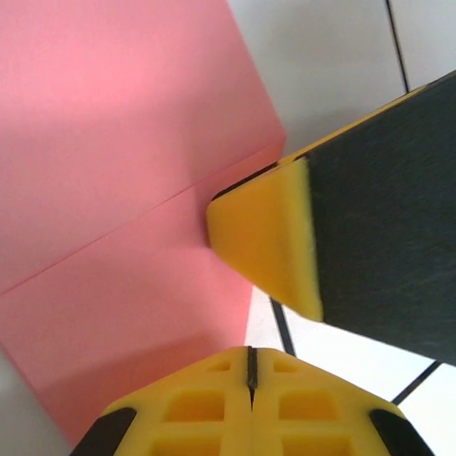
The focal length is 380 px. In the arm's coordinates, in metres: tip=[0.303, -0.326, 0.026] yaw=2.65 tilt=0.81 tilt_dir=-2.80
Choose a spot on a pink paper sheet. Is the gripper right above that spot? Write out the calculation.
Pink paper sheet: pixel (100, 118)
Where the gripper would land: (217, 354)
Offset right in the image ≈ -0.035 m
Offset up in the image ≈ 0.062 m
Image right, in the arm's axes = (cos(yaw), sin(yaw)) = (cos(2.65), sin(2.65)) = (-0.882, 0.472)
Image up, in the arm's axes = (-sin(yaw), cos(yaw)) = (-0.472, -0.882)
Move = offset right × image right + offset up × image up = -0.035 × (-0.882, 0.472) + 0.062 × (-0.472, -0.882) = (0.002, -0.071) m
Goal = tip + move = (0.303, -0.326) + (0.002, -0.071) = (0.305, -0.397) m
Distance to move = √(0.002² + (-0.071)²) = 0.071 m
Lined up (within 0.02 m)? 0.071 ≥ 0.02, so no
